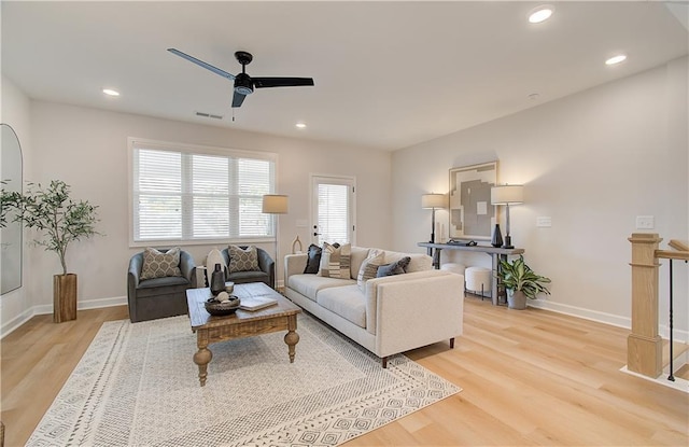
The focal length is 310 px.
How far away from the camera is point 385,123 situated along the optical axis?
496cm

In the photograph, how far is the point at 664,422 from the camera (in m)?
1.87

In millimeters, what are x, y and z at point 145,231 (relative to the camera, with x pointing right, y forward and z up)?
(-2961, 4621, -112)

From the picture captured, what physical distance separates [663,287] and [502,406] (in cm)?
261

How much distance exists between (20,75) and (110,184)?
1.49 m

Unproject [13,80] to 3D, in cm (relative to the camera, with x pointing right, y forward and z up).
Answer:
(-364, 341, 158)

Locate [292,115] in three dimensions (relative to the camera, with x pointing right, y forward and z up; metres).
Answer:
(-0.77, 4.58, 1.59)

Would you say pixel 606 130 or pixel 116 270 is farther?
pixel 116 270

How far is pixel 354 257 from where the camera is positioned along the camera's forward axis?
404 cm

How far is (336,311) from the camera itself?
309cm

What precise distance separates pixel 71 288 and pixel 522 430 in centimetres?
480

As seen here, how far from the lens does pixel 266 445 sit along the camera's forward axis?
5.54 ft

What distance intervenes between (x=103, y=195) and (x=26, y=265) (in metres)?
1.19

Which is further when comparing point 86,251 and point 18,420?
point 86,251

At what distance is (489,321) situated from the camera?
3713 millimetres

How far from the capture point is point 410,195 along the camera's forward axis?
6.43 metres

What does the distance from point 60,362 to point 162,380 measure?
1092 millimetres

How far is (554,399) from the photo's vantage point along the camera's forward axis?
212cm

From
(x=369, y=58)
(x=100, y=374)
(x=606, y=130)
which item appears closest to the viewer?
(x=100, y=374)

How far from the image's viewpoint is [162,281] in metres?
3.88

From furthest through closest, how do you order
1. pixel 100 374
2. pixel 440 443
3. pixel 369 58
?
pixel 369 58 → pixel 100 374 → pixel 440 443

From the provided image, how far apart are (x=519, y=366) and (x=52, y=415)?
11.0ft

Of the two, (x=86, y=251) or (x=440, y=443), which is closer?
(x=440, y=443)
